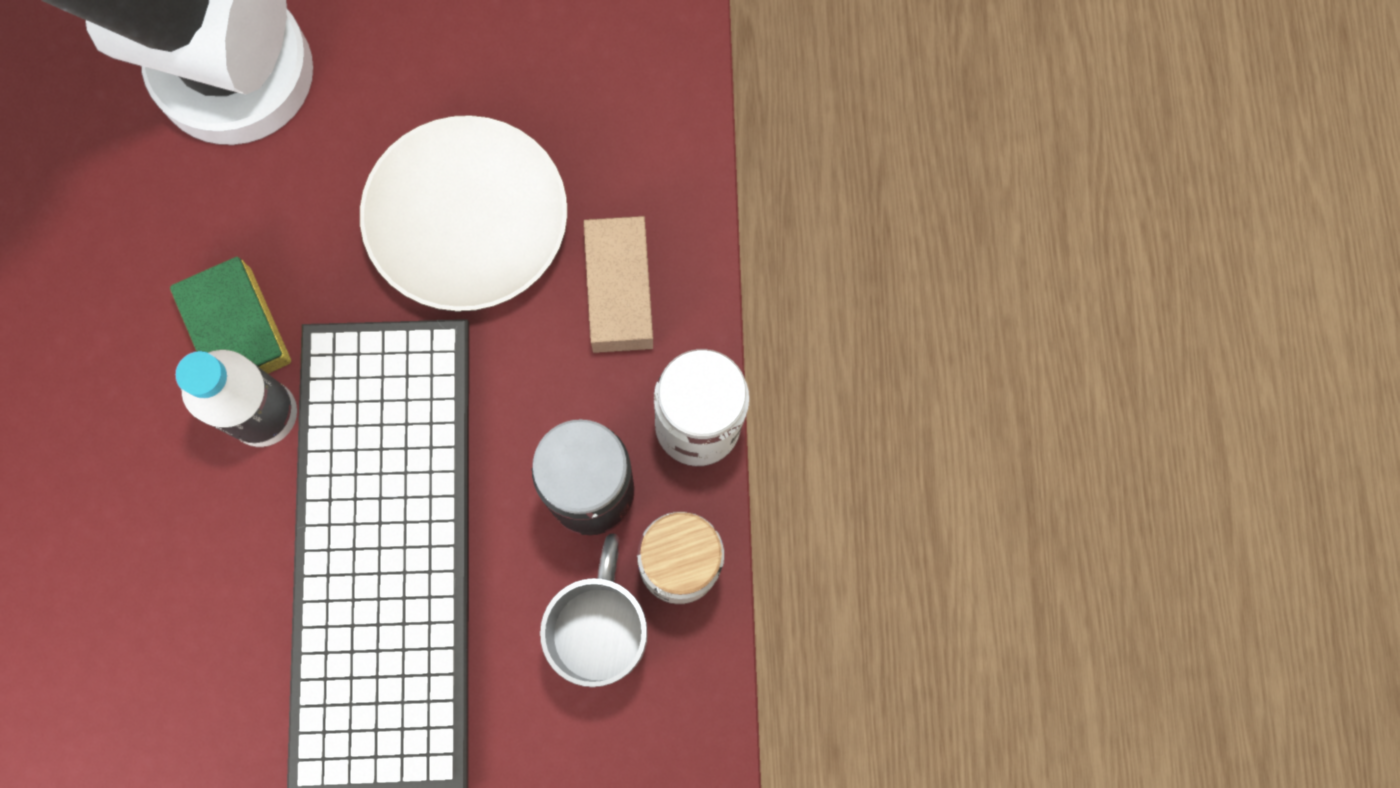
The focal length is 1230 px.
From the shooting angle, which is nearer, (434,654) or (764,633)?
(434,654)

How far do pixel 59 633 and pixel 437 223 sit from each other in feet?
1.39

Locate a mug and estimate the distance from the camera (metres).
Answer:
(595, 627), 0.934 metres

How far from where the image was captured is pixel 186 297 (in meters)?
0.95

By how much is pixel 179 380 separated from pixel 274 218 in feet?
0.71

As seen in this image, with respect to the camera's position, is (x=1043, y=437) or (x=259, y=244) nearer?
(x=259, y=244)

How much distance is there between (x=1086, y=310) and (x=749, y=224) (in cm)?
54.4

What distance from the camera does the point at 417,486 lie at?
0.94 m

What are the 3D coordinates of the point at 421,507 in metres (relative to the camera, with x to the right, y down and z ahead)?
(-0.212, 0.086, 0.936)

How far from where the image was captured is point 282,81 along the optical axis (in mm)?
987

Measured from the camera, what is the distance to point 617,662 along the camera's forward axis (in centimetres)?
92.8

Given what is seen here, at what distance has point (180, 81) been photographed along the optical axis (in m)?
0.98

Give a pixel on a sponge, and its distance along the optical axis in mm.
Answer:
(230, 314), 950 mm

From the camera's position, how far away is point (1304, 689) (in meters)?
1.81

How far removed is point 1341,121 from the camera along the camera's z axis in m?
2.00

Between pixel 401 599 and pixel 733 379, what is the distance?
305 millimetres

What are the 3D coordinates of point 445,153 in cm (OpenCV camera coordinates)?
(-20.7, -19.6, 100.0)

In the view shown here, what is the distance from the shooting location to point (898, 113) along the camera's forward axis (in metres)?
1.98

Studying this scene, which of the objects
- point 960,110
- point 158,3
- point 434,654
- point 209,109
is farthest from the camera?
point 960,110
